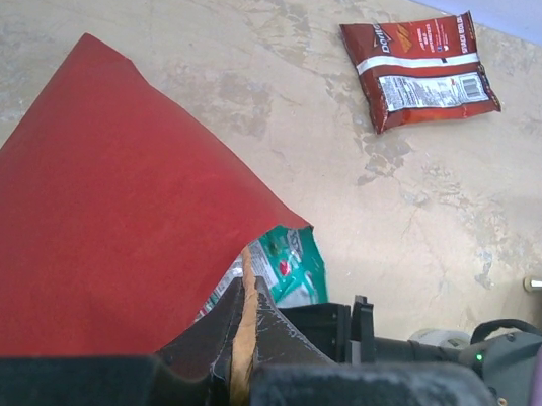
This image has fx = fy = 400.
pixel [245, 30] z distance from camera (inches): 21.7
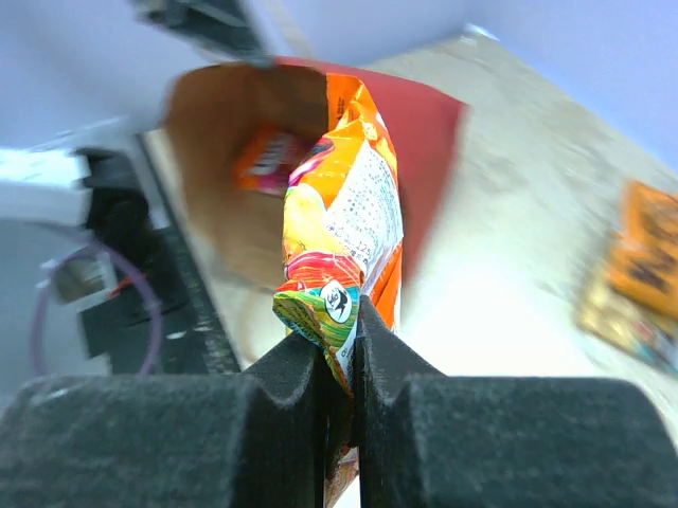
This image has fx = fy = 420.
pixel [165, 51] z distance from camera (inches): 25.4
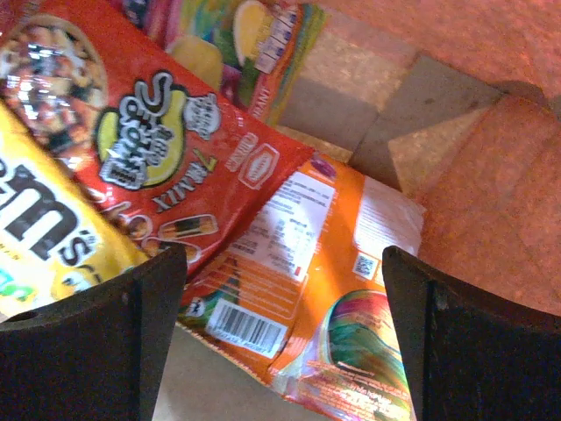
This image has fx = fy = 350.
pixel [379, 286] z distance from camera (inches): 6.9
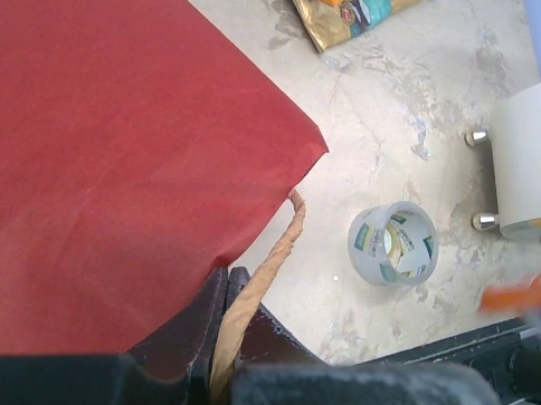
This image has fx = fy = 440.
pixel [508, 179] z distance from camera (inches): 22.4
